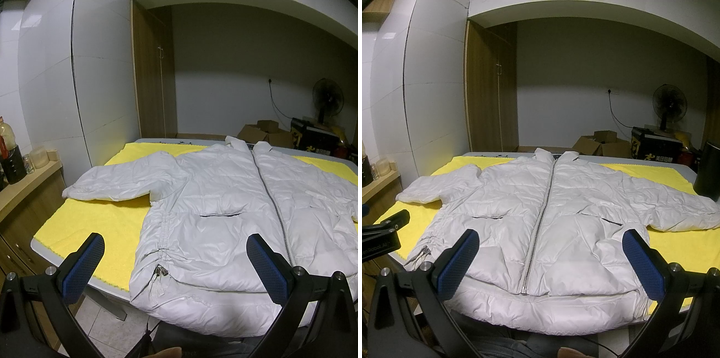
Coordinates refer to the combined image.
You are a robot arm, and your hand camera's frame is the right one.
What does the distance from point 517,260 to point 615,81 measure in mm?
2033

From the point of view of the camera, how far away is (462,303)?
202mm

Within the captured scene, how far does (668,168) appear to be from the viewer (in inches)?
27.56

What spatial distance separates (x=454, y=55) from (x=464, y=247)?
113.3 centimetres

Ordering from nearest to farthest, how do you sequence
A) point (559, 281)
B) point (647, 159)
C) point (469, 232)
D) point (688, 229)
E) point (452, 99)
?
point (469, 232)
point (559, 281)
point (688, 229)
point (452, 99)
point (647, 159)

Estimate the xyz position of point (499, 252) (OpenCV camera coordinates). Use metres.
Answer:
(-0.084, 0.143, 0.302)

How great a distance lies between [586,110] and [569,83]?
0.383 m

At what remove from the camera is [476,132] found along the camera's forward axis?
3.832 feet

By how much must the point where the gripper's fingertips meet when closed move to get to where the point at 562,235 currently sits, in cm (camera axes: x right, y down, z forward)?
(3.5, 7.4, 19.9)

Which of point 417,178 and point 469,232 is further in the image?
point 417,178

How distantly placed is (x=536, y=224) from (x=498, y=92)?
145.9cm

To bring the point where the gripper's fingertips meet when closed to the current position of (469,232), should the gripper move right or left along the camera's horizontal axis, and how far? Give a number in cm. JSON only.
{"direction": "left", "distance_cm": 5.6}

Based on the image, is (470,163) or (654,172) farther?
(470,163)

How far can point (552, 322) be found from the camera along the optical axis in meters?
0.182

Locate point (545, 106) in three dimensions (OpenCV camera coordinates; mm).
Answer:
(42, -871, 1905)

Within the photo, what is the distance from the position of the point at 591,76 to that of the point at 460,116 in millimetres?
1500

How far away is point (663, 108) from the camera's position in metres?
1.361

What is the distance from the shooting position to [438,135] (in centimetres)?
78.8

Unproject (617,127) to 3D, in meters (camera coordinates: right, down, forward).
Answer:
(0.905, -0.638, 1.821)

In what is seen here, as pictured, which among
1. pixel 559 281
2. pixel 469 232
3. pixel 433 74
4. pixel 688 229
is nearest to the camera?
pixel 469 232

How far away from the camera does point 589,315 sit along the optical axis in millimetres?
180

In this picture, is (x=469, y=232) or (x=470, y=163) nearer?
(x=469, y=232)

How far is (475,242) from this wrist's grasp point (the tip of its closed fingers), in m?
0.061

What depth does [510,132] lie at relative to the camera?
6.074ft

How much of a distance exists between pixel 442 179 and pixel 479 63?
3.167ft

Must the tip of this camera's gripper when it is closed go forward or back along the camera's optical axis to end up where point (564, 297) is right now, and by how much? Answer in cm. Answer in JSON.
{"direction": "forward", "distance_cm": 8.7}

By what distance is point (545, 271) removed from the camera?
255 millimetres
